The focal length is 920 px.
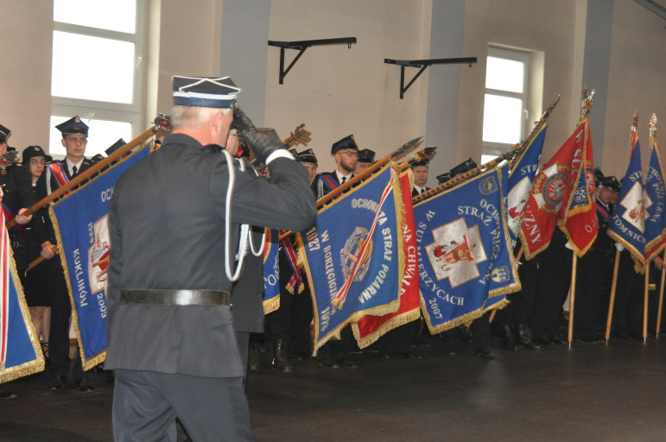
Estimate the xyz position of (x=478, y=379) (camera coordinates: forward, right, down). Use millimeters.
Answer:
(6242, 986, 1078)

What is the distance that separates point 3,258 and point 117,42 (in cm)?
373

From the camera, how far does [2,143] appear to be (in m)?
5.34

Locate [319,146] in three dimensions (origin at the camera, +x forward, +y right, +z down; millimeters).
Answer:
(8520, -128, -692)

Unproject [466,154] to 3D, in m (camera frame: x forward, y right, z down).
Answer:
(9.69, 1.40, -0.71)

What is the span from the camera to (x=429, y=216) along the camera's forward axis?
6733 mm

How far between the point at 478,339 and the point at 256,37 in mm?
3207

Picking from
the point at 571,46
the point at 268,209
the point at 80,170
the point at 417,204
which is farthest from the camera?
the point at 571,46

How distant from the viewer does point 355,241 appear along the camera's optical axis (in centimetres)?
568

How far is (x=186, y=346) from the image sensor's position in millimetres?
2415

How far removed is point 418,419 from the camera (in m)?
4.96

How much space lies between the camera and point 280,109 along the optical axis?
8.27 metres

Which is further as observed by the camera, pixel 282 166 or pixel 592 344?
pixel 592 344

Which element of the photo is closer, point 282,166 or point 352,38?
point 282,166

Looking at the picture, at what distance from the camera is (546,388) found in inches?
236

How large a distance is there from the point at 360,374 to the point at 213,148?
398 cm

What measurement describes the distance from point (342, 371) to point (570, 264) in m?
2.89

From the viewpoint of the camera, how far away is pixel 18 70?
681cm

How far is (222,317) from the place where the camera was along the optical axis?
8.12 ft

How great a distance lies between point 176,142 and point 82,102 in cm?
518

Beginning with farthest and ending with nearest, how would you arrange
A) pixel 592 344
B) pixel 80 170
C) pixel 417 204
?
1. pixel 592 344
2. pixel 417 204
3. pixel 80 170

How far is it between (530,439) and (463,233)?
2.40 meters

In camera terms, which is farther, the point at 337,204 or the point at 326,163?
the point at 326,163
